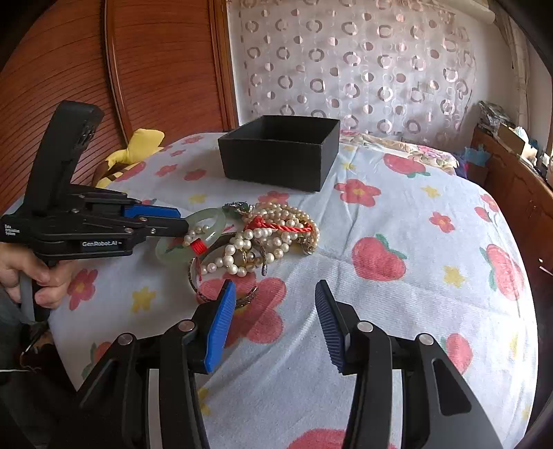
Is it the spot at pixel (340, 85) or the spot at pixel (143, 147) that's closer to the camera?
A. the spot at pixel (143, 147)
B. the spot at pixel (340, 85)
A. the spot at pixel (143, 147)

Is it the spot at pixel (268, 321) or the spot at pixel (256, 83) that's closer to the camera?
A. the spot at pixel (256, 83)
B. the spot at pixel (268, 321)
B. the spot at pixel (268, 321)

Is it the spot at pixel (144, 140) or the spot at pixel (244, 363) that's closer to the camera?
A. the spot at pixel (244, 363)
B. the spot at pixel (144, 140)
A. the spot at pixel (244, 363)

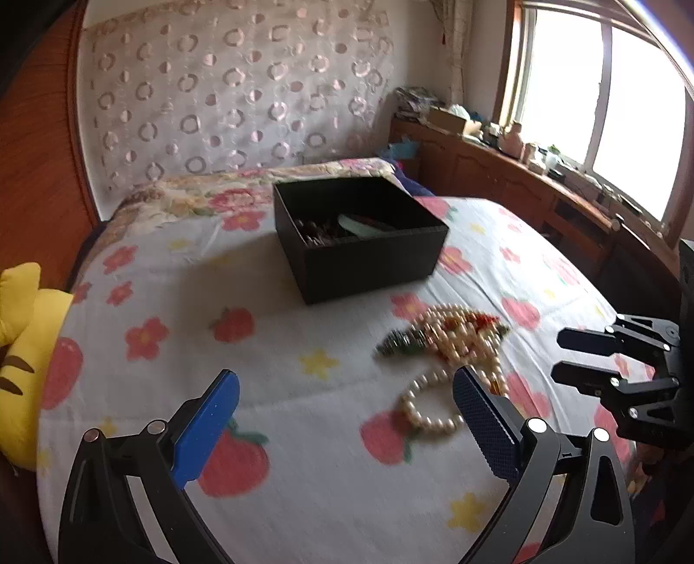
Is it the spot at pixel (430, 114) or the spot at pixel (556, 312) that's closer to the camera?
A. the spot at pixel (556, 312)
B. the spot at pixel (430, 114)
A. the spot at pixel (556, 312)

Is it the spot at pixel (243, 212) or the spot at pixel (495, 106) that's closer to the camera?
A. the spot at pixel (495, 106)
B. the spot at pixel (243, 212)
B. the spot at pixel (243, 212)

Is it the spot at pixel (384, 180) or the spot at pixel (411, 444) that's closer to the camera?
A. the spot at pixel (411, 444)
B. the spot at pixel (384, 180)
A. the spot at pixel (411, 444)

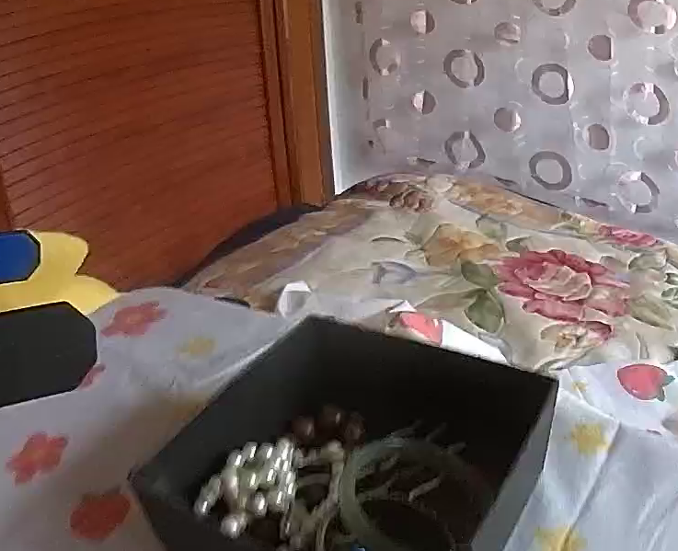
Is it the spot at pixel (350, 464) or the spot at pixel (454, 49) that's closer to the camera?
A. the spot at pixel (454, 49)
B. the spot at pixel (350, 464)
B. the spot at pixel (350, 464)

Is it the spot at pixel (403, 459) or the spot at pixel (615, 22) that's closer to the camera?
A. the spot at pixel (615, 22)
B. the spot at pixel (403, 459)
B. the spot at pixel (403, 459)

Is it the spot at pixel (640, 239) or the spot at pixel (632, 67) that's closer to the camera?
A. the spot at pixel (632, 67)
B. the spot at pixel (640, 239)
B. the spot at pixel (640, 239)

